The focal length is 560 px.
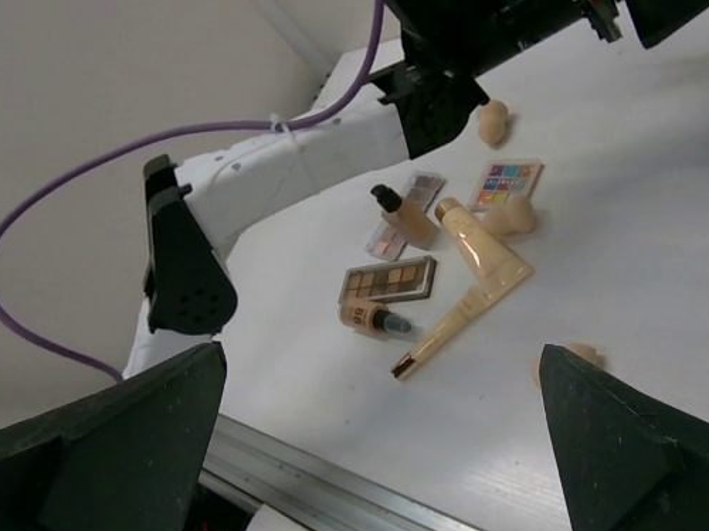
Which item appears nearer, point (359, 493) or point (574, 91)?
point (359, 493)

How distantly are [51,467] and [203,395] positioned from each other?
58 mm

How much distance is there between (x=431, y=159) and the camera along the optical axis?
29.44 inches

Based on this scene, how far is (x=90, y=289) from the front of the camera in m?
0.860

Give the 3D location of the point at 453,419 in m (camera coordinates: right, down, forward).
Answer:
(0.094, 0.147, 0.520)

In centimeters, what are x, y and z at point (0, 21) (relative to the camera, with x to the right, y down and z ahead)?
(-46.1, -31.9, 77.6)

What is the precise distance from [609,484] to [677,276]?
1.404 ft

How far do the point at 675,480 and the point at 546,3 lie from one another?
1.347 feet

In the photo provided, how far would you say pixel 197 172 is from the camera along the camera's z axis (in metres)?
0.437

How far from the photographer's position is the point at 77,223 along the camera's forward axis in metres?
0.845

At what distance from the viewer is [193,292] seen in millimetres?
449

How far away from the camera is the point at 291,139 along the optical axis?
0.436 metres

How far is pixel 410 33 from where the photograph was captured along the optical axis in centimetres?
42.6

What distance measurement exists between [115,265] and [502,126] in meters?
0.611

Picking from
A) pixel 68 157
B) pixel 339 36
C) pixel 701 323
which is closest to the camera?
pixel 701 323

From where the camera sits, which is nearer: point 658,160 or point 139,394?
point 139,394

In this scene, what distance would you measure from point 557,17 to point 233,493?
0.595 m

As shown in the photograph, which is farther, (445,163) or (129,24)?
(129,24)

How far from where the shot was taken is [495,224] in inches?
22.90

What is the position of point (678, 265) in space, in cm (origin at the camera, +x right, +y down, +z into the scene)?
(28.1, 0.0, 45.9)

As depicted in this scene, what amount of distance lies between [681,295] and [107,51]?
0.842m

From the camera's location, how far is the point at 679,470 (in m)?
0.071

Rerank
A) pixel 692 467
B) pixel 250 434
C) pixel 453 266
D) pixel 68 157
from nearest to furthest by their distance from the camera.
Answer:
1. pixel 692 467
2. pixel 453 266
3. pixel 250 434
4. pixel 68 157
